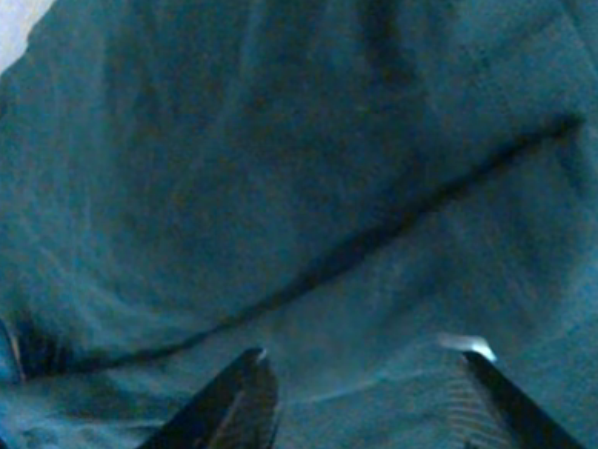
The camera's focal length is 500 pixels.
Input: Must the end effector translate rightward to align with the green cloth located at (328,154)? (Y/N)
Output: N
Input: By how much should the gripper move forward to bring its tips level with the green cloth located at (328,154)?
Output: The approach depth from the fingertips to the green cloth located at (328,154) is about 8.4 cm.
